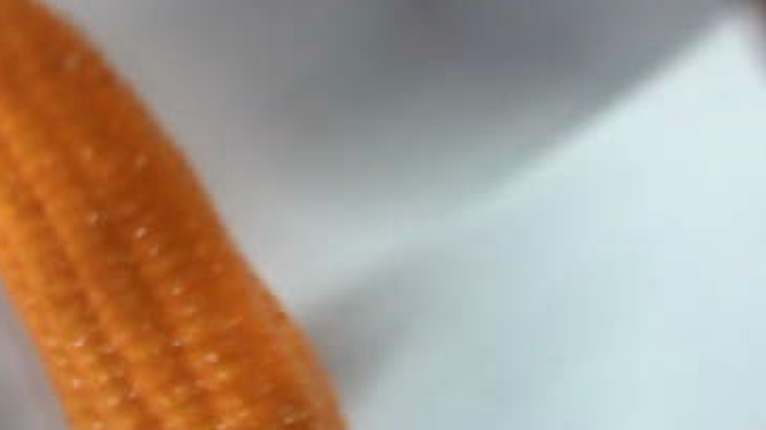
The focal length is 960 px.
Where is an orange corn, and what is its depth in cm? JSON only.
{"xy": [195, 395], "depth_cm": 15.4}
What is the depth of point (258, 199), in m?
0.223
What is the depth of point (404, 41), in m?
0.230
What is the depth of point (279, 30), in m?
0.227
